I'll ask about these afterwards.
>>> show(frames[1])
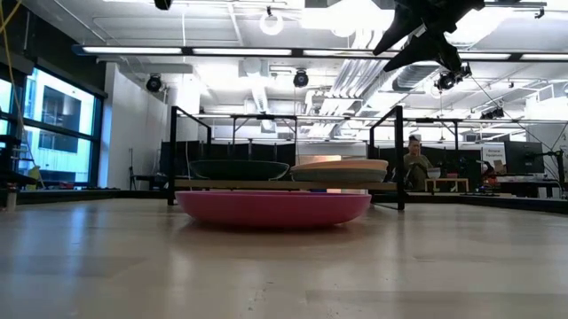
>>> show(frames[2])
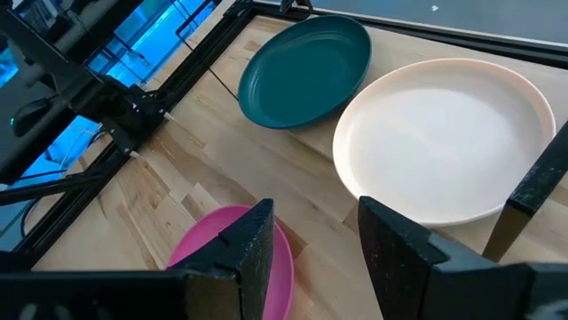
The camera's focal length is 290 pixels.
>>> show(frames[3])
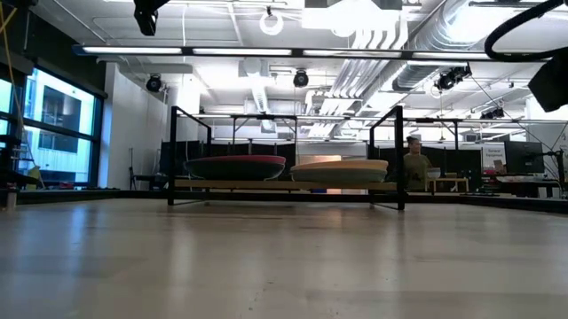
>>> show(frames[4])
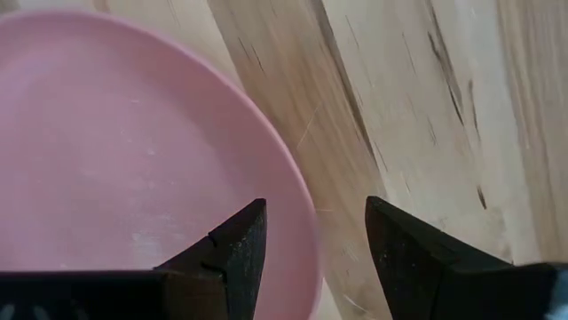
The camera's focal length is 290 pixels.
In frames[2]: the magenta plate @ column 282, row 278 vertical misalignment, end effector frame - Down 194 mm.
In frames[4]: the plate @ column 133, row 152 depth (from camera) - 141 mm.
